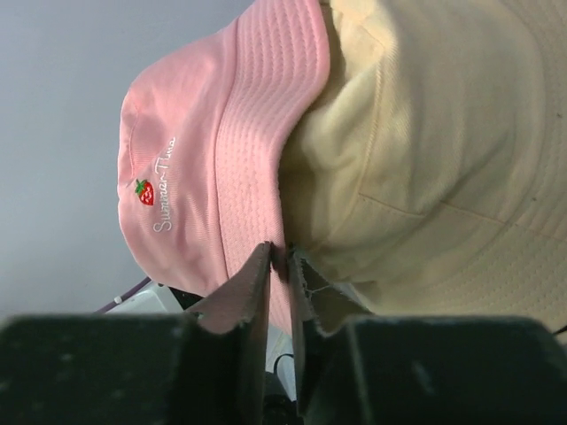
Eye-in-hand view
Tell me the distance from the viewpoint to the beige fabric bucket hat at (425, 133). (Unit: centimeters)
=> 13.4
Tell me the distance from the viewpoint to point (269, 199). (Unit: centimeters)
=> 13.9
Tell me the distance from the viewpoint to point (62, 270). (Unit: centimeters)
=> 65.0
